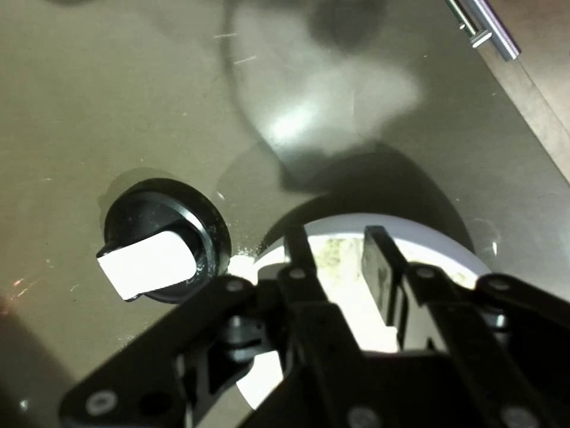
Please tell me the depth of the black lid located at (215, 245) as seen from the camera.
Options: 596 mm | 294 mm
294 mm
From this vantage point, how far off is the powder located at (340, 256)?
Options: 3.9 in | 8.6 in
8.6 in
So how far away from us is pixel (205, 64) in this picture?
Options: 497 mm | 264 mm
264 mm
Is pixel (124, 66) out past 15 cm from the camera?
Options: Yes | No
Yes
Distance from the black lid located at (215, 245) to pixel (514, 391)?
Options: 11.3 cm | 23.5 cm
23.5 cm
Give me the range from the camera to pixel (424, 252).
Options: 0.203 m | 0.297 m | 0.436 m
0.203 m
